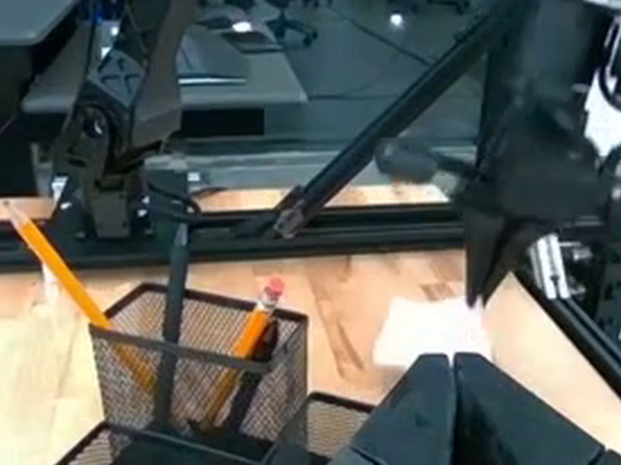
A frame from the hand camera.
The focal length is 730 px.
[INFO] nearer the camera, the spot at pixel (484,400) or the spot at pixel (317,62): The spot at pixel (484,400)
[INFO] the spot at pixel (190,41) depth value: 1252 millimetres
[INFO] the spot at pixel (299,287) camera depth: 638 millimetres
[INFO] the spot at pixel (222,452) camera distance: 387 millimetres
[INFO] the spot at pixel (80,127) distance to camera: 601 millimetres
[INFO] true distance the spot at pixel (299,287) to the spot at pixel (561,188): 288 millimetres
